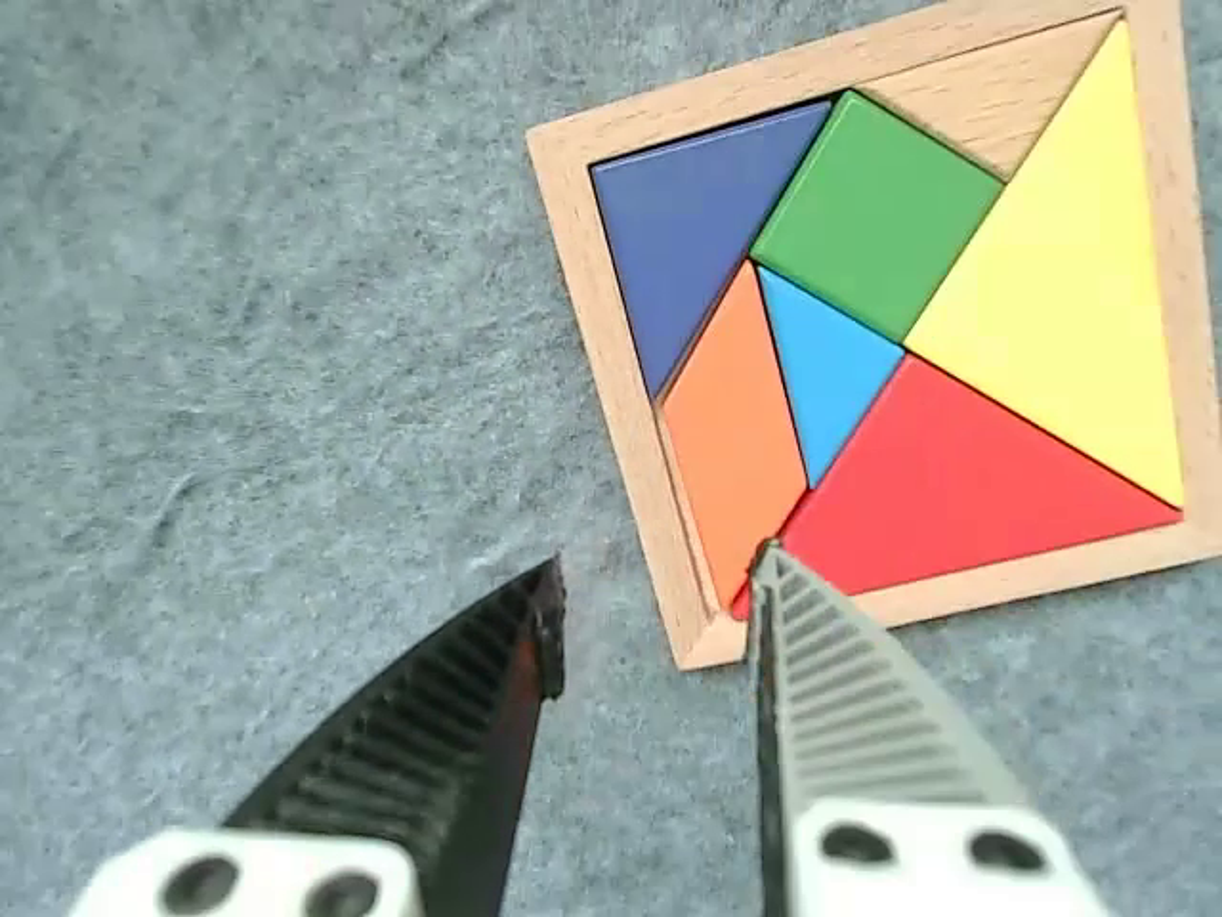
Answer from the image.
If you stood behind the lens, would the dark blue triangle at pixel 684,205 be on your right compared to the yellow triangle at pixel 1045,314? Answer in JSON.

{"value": "no"}

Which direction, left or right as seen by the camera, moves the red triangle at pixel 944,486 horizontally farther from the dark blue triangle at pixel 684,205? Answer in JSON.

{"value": "right"}

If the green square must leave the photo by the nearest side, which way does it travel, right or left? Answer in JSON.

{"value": "right"}

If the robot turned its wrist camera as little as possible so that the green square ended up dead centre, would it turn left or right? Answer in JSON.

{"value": "right"}

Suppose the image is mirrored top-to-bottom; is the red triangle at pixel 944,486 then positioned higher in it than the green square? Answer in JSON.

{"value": "yes"}

